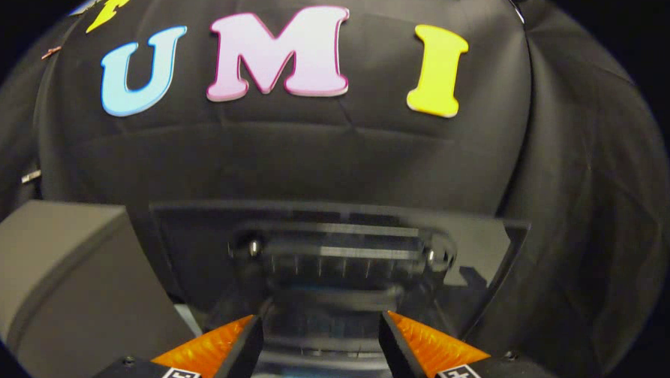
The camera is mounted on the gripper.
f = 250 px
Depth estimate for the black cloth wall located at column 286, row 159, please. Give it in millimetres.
About 633 millimetres.
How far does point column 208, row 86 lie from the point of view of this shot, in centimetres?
It's about 52.7 centimetres away.
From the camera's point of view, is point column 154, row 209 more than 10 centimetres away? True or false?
true
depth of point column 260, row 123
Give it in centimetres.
58.7 centimetres or so.
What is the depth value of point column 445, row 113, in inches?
Its depth is about 23.7 inches.
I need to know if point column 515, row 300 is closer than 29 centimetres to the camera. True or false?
false
